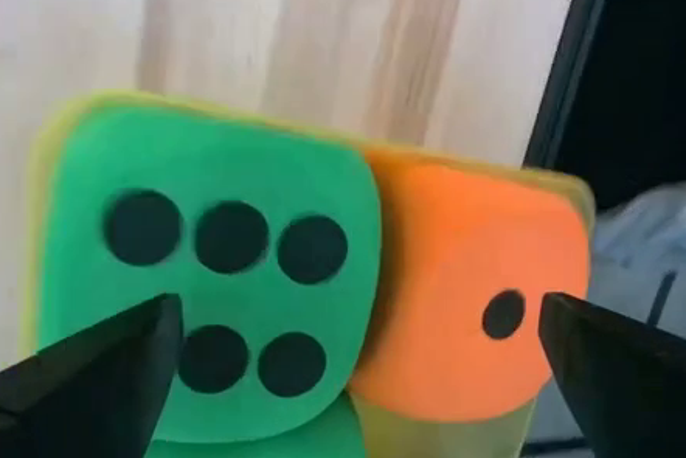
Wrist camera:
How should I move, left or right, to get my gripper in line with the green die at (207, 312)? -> The green die at (207, 312)? left.
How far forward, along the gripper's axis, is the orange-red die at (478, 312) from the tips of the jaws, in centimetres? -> 4 cm more.
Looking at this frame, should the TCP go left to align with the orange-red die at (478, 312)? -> No
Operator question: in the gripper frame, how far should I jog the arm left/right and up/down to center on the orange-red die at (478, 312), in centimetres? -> You'd move 4 cm to the right and 2 cm down.
